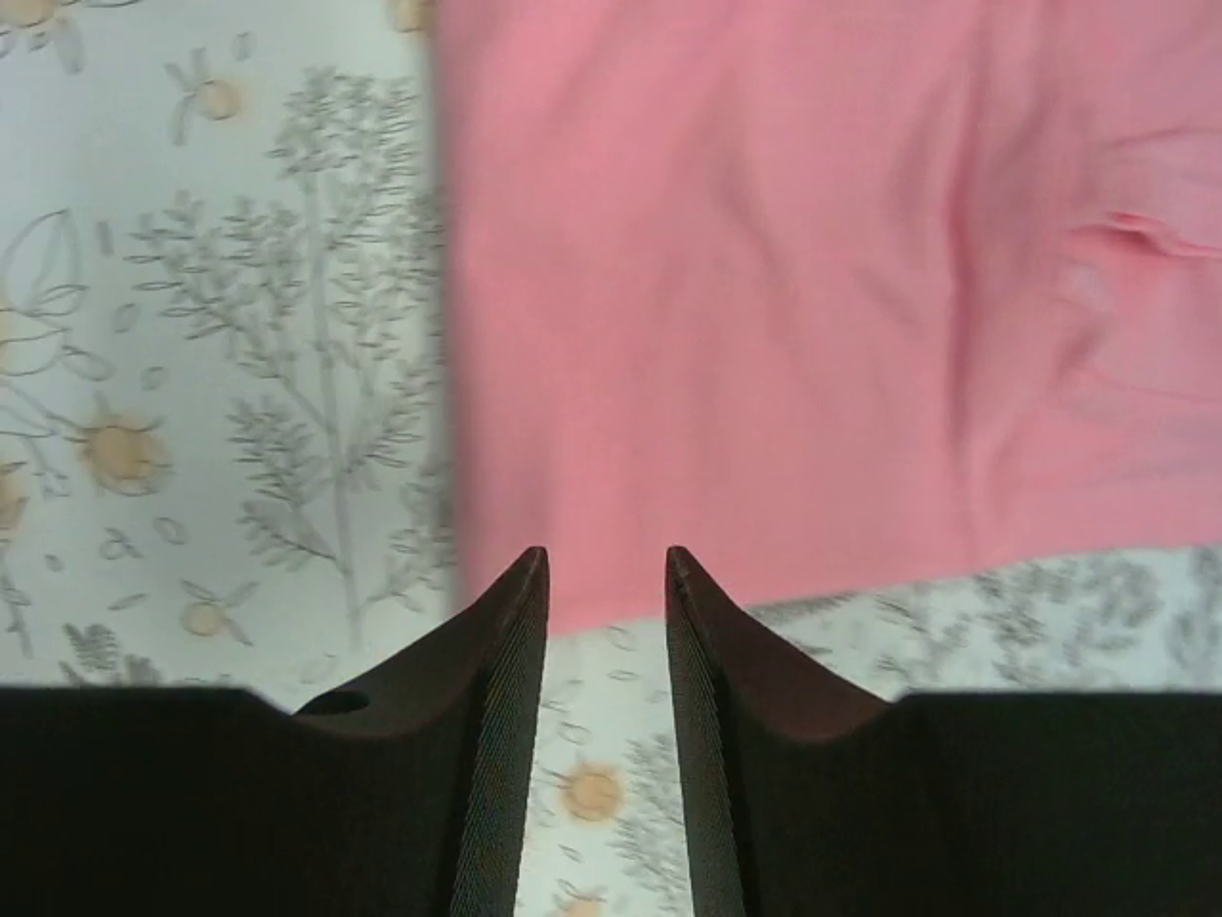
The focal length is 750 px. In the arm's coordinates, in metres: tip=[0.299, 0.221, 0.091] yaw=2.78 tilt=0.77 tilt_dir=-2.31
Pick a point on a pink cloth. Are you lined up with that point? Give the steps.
Pink cloth: at (833, 291)
Going straight down, the gripper lands at: (520, 491)
Error right in the image ≈ 0.093 m
Error up in the image ≈ 0.057 m
Image right, in the arm's axes = (cos(yaw), sin(yaw)) = (cos(2.78), sin(2.78)) = (-0.935, 0.354)
Image up, in the arm's axes = (-sin(yaw), cos(yaw)) = (-0.354, -0.935)
Move = error right * image right + error up * image up = 0.093 * (-0.935, 0.354) + 0.057 * (-0.354, -0.935) = (-0.107, -0.020) m
Goal = tip + move = (0.299, 0.221) + (-0.107, -0.020) = (0.192, 0.201) m
Distance to move = sqrt((-0.107)^2 + (-0.020)^2) = 0.109 m
Lined up (within 0.02 m)? 0.109 >= 0.02, so no
